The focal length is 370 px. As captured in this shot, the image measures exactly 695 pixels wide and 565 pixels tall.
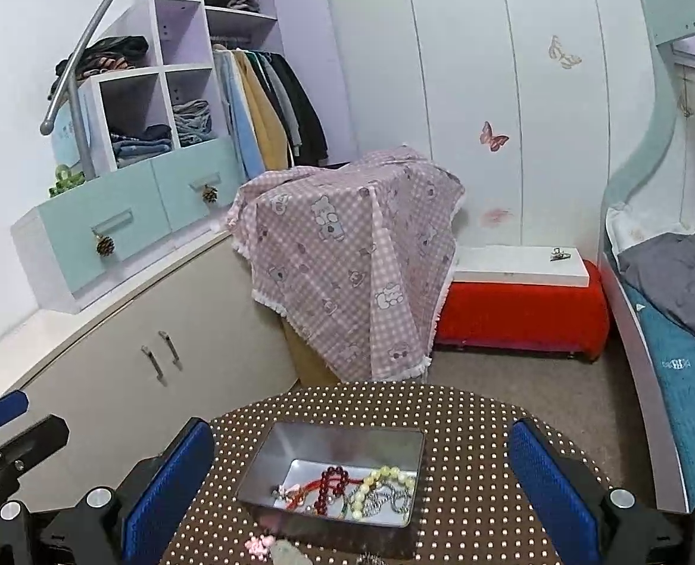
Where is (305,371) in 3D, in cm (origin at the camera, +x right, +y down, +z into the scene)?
(-16.4, 33.8, 138.8)

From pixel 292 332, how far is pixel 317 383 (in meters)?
0.232

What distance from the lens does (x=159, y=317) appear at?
34.18 inches

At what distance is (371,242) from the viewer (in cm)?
99.5

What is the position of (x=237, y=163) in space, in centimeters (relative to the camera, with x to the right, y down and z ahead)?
(-39.0, -42.8, 122.8)

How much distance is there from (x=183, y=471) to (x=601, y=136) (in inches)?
65.98

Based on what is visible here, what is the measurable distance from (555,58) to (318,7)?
3.346 feet

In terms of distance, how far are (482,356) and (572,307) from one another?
1.453ft

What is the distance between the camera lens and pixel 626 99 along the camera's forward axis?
1044mm

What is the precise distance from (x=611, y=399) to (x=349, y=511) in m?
1.286

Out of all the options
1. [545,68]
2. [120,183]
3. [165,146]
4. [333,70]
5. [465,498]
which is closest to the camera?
[465,498]

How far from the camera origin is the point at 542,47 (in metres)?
1.115

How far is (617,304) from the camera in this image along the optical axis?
1082 mm

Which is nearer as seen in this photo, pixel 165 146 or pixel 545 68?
pixel 165 146

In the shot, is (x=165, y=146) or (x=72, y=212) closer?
(x=72, y=212)

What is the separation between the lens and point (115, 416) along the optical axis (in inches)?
28.07

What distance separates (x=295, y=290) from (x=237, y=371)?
322mm

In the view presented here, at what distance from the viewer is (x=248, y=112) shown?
3.913 feet

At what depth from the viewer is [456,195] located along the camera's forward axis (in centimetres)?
142.6

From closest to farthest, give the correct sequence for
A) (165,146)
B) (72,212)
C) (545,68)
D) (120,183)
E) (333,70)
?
(72,212)
(120,183)
(165,146)
(545,68)
(333,70)

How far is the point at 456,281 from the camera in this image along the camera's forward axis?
55.81 inches

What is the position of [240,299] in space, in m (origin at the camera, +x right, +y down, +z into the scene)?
(-0.343, 0.050, 1.154)

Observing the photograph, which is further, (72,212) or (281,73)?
(281,73)
